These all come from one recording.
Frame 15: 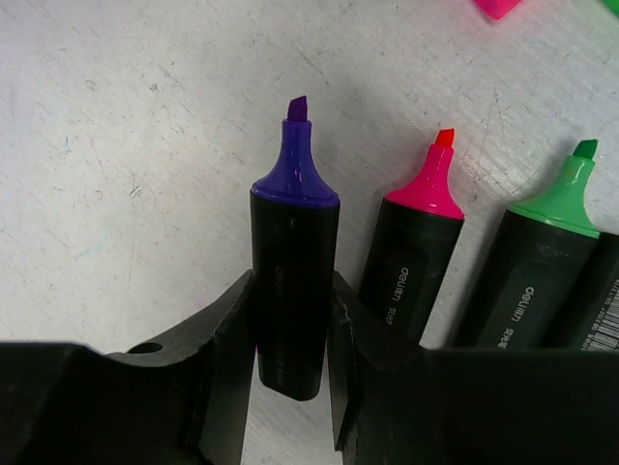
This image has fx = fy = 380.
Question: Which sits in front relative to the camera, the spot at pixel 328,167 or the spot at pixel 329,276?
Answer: the spot at pixel 329,276

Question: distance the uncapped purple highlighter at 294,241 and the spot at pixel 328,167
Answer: 0.044 metres

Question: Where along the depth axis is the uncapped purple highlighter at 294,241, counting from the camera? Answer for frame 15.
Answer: 0.110 metres

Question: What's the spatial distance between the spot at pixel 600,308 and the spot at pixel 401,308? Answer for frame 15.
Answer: 0.060 metres

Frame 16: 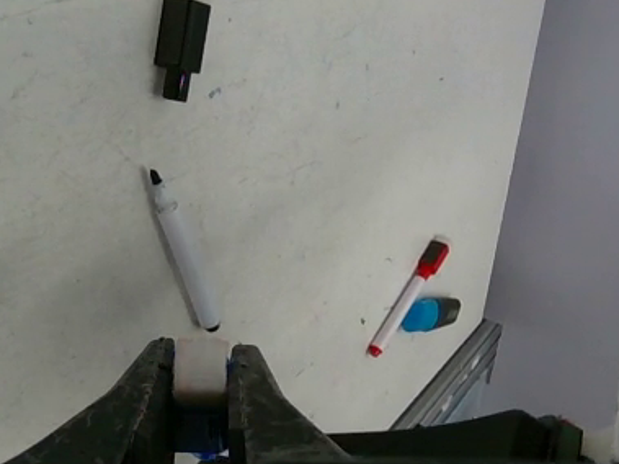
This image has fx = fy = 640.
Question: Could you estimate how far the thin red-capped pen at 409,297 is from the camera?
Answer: 0.486 metres

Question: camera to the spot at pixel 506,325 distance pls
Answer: 0.764 metres

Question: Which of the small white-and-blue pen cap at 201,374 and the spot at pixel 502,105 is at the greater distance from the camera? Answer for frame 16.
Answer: the spot at pixel 502,105

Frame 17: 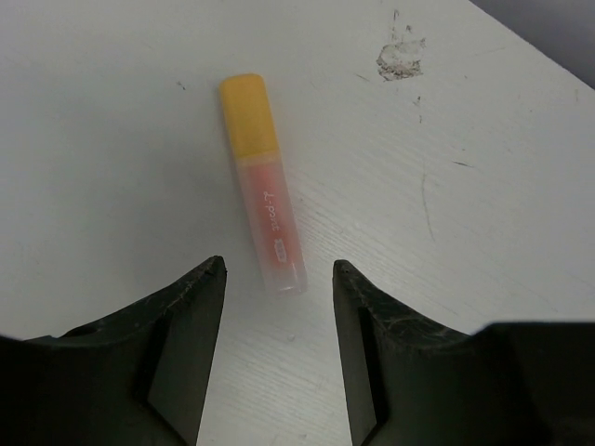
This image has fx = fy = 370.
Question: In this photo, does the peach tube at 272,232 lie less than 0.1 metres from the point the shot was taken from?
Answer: no

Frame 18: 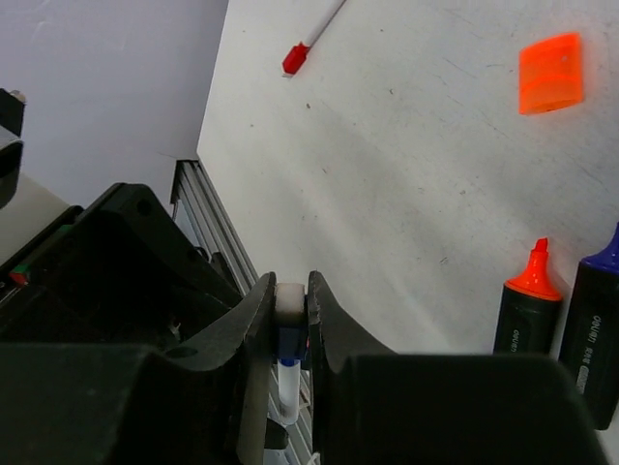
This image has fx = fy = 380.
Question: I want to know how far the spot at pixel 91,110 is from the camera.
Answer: 0.558 metres

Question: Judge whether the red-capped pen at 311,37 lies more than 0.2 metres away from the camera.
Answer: yes

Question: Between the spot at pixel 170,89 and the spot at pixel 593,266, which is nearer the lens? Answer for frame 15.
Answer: the spot at pixel 593,266

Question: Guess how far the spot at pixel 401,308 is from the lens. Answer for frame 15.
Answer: 0.132 metres

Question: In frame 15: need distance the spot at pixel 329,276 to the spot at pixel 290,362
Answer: 0.034 metres

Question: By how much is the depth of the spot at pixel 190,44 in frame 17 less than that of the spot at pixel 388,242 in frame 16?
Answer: 0.249 metres

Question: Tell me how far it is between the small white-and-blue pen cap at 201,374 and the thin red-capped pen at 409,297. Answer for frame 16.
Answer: 0.385 metres

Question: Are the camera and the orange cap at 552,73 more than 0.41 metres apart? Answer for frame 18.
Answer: no

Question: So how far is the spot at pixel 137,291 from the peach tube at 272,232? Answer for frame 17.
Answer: 0.082 metres

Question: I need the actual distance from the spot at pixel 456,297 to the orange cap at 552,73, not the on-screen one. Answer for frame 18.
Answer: 0.131 metres

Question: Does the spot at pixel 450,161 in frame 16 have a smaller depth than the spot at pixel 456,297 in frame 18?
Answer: no

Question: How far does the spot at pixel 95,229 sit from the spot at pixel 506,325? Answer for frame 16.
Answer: 0.632 metres

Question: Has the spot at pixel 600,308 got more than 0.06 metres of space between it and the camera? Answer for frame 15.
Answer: yes

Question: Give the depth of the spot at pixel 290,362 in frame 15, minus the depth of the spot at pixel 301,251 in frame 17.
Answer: -0.079 metres

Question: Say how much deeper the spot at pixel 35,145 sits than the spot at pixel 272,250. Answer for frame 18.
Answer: 0.121 metres

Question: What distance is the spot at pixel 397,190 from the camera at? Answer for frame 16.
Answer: 0.430 metres

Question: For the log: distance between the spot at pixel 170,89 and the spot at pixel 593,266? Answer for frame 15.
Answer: 0.165 metres

